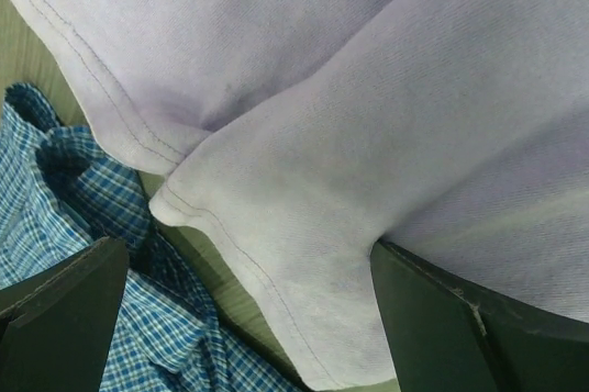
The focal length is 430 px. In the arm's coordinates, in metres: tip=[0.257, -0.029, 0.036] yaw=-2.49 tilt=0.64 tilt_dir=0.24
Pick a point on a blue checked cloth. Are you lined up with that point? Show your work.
Blue checked cloth: at (186, 390)
Where the gripper would land if it went straight down: (264, 234)
Offset right in the image: about -0.039 m
Offset up in the image: about -0.120 m
Image right, in the arm's axes = (cos(yaw), sin(yaw)) = (cos(-2.49), sin(-2.49)) = (-0.795, -0.606)
Image up, in the arm's axes = (-sin(yaw), cos(yaw)) = (0.606, -0.795)
Move = offset right * image right + offset up * image up = -0.039 * (-0.795, -0.606) + (-0.120) * (0.606, -0.795) = (-0.042, 0.119) m
Goal = tip + move = (0.257, -0.029) + (-0.042, 0.119) = (0.215, 0.090) m
Length of the move = sqrt((-0.042)^2 + 0.119^2) = 0.126 m
Lined up (within 0.02 m)? 0.126 >= 0.02, so no
